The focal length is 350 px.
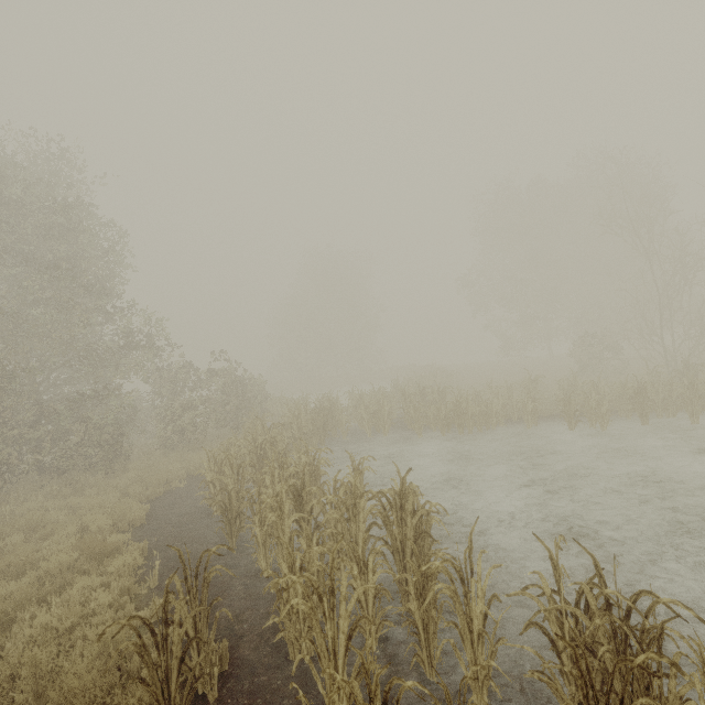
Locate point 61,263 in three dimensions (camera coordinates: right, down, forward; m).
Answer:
(-10.29, -3.13, 12.45)

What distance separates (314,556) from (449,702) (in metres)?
3.01

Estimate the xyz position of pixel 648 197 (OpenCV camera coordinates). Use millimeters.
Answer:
(15719, -8226, 18734)

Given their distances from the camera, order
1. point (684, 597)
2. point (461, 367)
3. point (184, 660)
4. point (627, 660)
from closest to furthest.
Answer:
point (627, 660) < point (184, 660) < point (684, 597) < point (461, 367)

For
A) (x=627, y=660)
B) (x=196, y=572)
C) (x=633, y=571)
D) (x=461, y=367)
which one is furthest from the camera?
(x=461, y=367)

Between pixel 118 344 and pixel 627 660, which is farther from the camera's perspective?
pixel 118 344

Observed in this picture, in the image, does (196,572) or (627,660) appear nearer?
(627,660)

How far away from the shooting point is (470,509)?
810cm

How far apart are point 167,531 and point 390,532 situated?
6.62m

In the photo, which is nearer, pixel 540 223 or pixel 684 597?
pixel 684 597

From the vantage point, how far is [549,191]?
1307 inches

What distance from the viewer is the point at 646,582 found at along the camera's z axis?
5223mm

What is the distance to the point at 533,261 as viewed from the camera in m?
31.4

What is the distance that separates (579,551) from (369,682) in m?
5.22

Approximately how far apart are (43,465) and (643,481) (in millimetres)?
19867

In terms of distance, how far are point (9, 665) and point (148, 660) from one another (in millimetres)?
3019

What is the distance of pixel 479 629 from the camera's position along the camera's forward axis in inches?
140

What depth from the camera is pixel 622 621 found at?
3.01 meters

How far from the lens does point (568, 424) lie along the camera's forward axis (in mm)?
12586

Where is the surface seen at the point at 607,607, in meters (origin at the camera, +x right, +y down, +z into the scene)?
(2.20, 2.20, 3.04)

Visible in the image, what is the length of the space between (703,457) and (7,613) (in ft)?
50.2

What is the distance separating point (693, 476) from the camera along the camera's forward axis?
836 cm

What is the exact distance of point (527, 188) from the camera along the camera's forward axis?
30734 millimetres
